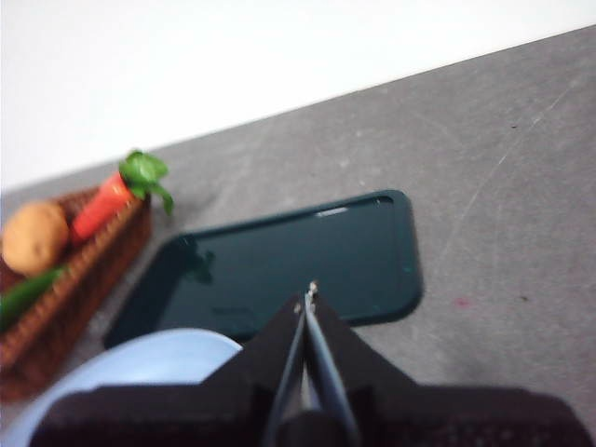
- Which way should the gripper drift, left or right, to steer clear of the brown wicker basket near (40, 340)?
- right
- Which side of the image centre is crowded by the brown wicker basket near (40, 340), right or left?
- left
